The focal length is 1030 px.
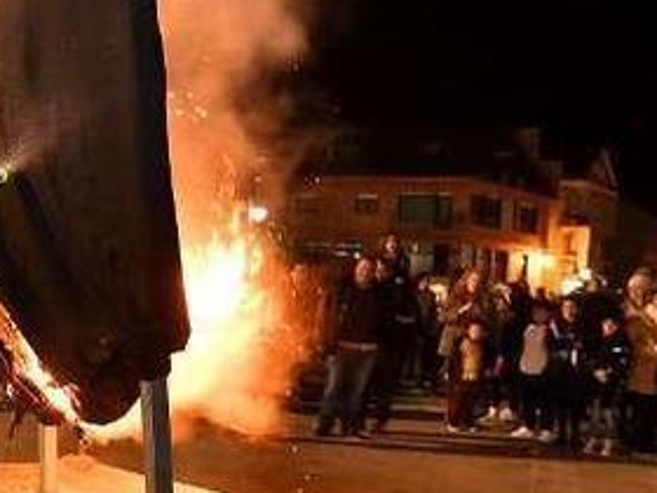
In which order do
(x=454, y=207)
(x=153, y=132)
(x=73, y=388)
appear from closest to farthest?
(x=153, y=132), (x=73, y=388), (x=454, y=207)

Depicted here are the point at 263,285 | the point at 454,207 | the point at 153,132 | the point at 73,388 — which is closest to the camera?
the point at 153,132

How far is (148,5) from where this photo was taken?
3.00m

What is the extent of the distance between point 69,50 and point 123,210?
1.94 feet

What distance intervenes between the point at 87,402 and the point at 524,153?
5472 centimetres

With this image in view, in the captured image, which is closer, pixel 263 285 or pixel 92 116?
pixel 92 116

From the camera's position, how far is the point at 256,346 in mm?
12953

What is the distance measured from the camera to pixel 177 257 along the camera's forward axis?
123 inches

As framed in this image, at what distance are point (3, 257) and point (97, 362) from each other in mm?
632

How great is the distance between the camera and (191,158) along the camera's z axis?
9279 mm

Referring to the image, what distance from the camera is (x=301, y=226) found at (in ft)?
175

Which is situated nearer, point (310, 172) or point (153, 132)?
point (153, 132)

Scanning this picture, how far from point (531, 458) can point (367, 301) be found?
2438 mm

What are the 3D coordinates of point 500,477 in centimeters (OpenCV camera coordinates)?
(157, 220, 1024)

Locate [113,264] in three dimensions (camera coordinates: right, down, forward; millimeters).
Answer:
(-672, 53, 3189)

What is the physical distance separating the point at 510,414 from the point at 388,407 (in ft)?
9.58

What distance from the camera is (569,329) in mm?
12929

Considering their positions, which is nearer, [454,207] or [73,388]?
[73,388]

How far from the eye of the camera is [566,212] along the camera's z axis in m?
59.4

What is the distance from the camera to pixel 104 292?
10.7ft

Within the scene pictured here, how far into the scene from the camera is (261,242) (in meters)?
10.5

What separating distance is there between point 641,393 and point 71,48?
1069cm

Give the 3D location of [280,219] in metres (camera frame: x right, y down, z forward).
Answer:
(-0.69, -0.35, 14.18)
